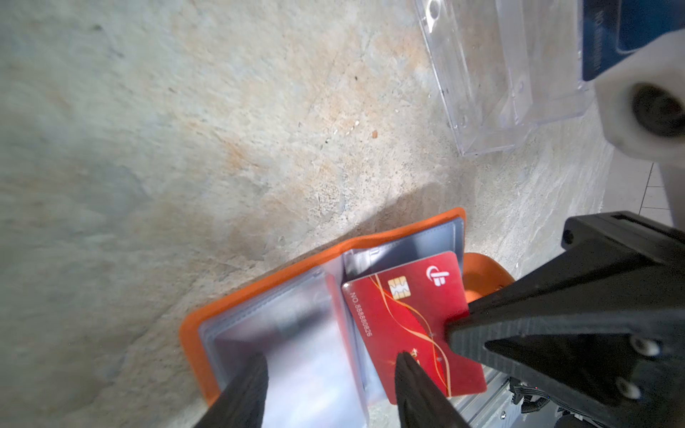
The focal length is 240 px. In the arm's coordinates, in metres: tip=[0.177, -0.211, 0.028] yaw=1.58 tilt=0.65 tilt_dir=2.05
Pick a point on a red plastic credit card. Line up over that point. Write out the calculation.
Red plastic credit card: at (407, 315)
Going straight down, the gripper lands at: (308, 344)
Error right in the picture ≈ 0.045 m
Error up in the picture ≈ 0.007 m
Picture right, in the arm's axes = (cos(yaw), sin(yaw)) = (cos(1.58), sin(1.58)) = (-0.009, 1.000)
Picture up, in the arm's axes = (-sin(yaw), cos(yaw)) = (-1.000, -0.009)
Move = error right * picture right + error up * picture up = 0.045 * (-0.009, 1.000) + 0.007 * (-1.000, -0.009) = (-0.007, 0.045) m
Target = tip + move = (0.177, -0.211) + (-0.007, 0.045) = (0.170, -0.166) m
Distance to move = sqrt((-0.007)^2 + 0.045^2) = 0.046 m
Lined up before moving (within 0.02 m)? 0.046 >= 0.02, so no
